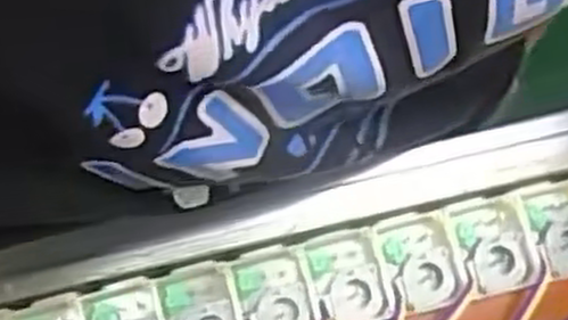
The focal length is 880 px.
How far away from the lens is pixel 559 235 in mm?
426

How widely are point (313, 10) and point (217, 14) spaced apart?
0.03 m

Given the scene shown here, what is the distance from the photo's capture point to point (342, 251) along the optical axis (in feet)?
1.40

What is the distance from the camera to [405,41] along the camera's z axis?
0.32 metres

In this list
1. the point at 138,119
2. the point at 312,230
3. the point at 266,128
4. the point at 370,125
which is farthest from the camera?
the point at 312,230

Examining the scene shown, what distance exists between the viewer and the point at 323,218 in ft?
1.47

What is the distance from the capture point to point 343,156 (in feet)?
1.29

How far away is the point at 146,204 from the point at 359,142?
9.7 cm

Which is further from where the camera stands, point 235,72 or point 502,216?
point 502,216

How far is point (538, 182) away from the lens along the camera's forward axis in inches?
17.83

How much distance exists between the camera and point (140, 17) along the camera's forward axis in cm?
27.0

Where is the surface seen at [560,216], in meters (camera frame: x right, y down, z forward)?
(0.131, 0.027, 0.425)

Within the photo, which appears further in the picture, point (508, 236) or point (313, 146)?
point (508, 236)

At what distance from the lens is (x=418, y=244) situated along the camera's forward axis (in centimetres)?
42.2

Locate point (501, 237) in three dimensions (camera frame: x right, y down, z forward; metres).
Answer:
(0.103, 0.036, 0.422)

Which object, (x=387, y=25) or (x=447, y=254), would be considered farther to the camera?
(x=447, y=254)

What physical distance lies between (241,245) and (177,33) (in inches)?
7.31

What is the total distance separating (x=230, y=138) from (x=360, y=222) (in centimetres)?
14.2

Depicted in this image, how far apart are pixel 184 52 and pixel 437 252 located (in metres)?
0.19

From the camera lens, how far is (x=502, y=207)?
16.69 inches

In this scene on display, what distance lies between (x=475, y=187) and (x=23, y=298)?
23.3 cm

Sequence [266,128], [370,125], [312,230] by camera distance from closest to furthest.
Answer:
[266,128]
[370,125]
[312,230]

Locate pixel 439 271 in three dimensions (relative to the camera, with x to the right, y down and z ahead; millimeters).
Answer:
(73, 52, 419)
